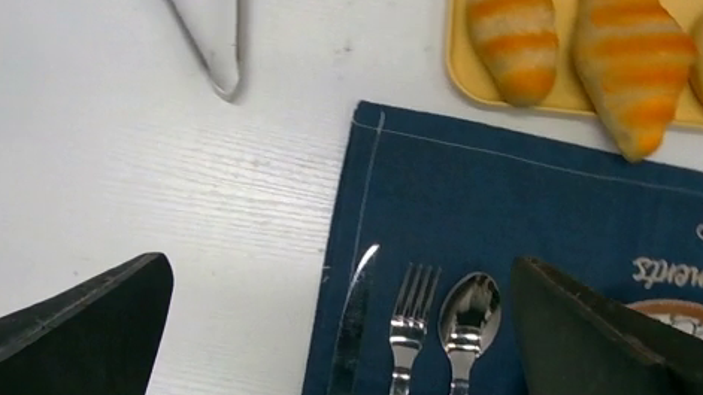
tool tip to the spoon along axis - 11 centimeters.
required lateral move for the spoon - Right.
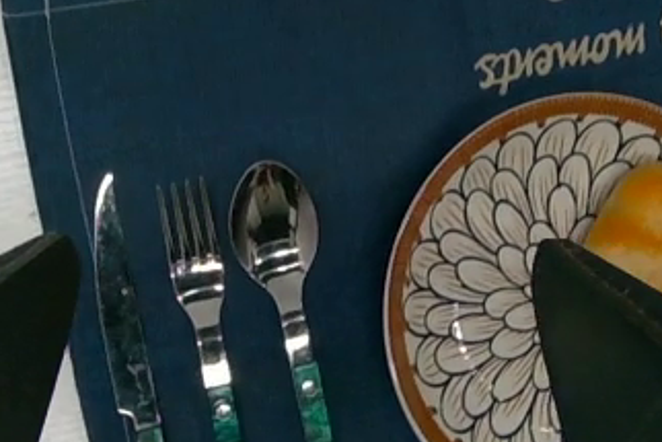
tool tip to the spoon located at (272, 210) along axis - 13 centimeters.
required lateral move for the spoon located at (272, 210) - Left.
